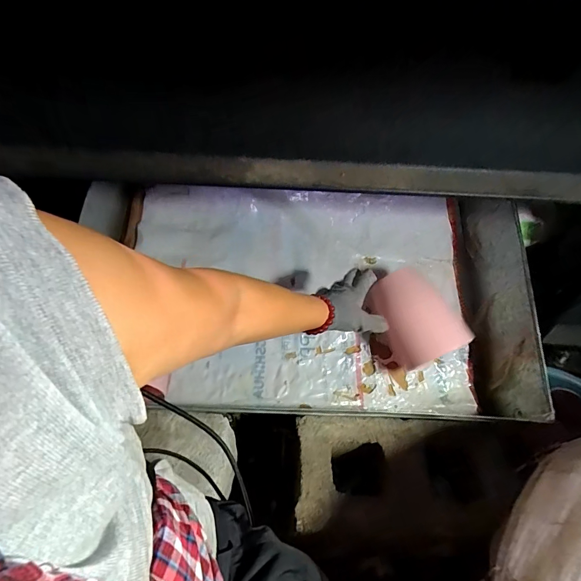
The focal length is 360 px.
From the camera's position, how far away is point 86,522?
0.161 m

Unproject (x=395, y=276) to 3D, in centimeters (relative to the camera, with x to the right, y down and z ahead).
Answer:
(22.1, -3.0, 76.7)

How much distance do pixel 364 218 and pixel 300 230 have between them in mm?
170

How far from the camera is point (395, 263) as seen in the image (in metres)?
0.860

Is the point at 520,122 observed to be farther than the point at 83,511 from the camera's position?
Yes

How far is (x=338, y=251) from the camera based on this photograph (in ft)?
2.899

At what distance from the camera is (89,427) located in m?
0.146

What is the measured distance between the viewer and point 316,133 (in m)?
0.676

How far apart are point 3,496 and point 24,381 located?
4.0 centimetres

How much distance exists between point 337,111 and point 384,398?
1.851 ft

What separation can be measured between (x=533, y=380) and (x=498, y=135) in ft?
1.399

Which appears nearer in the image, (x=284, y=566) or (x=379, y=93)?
(x=284, y=566)

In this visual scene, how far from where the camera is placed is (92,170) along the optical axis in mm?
650

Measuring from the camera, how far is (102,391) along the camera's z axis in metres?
0.156

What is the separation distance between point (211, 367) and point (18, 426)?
0.660 m

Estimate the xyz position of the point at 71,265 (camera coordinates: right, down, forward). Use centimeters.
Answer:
(-8.5, -1.0, 14.1)

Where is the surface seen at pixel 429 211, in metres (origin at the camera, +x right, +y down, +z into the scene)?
(0.348, -0.198, 0.910)

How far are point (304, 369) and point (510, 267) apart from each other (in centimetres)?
47.0

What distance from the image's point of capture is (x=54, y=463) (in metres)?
0.136

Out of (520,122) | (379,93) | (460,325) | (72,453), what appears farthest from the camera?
(460,325)

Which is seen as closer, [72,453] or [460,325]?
[72,453]

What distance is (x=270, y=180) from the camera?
1.886ft

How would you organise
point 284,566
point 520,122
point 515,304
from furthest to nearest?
1. point 515,304
2. point 520,122
3. point 284,566
